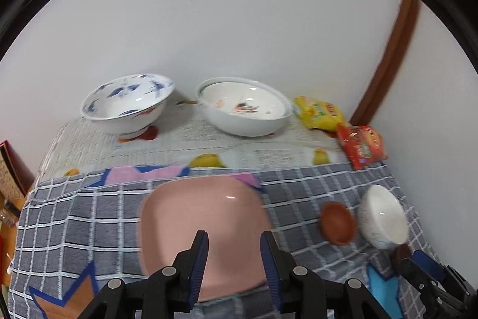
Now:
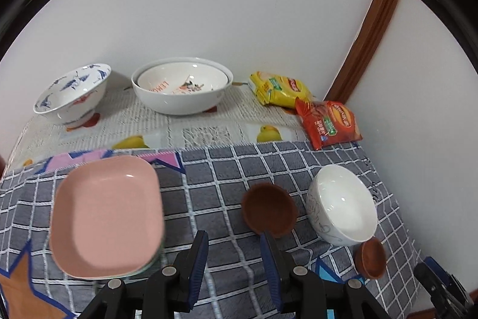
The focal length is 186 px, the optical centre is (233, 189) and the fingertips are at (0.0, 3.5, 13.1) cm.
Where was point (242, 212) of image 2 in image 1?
[323, 226]
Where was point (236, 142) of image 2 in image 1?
[300, 165]
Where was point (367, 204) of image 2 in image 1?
[400, 215]
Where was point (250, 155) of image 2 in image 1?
[313, 177]
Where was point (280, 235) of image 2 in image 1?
[345, 243]
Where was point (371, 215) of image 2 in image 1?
[403, 223]
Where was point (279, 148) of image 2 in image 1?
[332, 170]
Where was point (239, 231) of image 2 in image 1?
[316, 242]
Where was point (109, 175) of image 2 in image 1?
[198, 194]
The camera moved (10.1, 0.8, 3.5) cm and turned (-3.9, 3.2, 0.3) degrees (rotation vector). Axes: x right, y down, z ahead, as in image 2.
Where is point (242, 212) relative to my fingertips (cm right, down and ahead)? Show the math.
Same point in image 1: (323, 226)
Lens distortion: too large to triangulate
Estimated depth ≈ 21.0 cm
Right of the camera = (x − centre x) × depth / focal length = (242 − 233) × 21.0 / 186 = 1.0 cm
Down from the camera = (y − centre y) × depth / focal length = (212 − 189) × 21.0 / 186 = 2.6 cm
Offset = (right, down, depth) − fingertips = (1.0, 2.6, 21.0) − (0.0, 3.5, 13.1) = (1.0, -0.9, 7.9) cm
Is that point where the fingertips would close? no
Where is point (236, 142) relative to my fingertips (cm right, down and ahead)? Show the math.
Same point in image 1: (300, 165)
Lens distortion: small
Corrected for the turn = (300, 165) rotated by (3.9, -3.2, -0.3) degrees = (289, 152)
Disparity in x = 289 − 236 = 53 px
Pixels from centre = 289 − 233 = 56 px
Depth = (focal length × move right − pixels from centre × move ahead) / disparity = (186 × 10.1 − 56 × 3.5) / 53 = (1878.6 − 196) / 53 = 1682.6 / 53 = 31.7 cm
Right of the camera ≈ 0.4 cm
Down from the camera ≈ -8.2 cm
Offset = (right, down, depth) − fingertips = (0.4, -8.2, 31.7) − (0.0, 3.5, 13.1) = (0.4, -11.7, 18.6) cm
Is that point where the fingertips would close? no
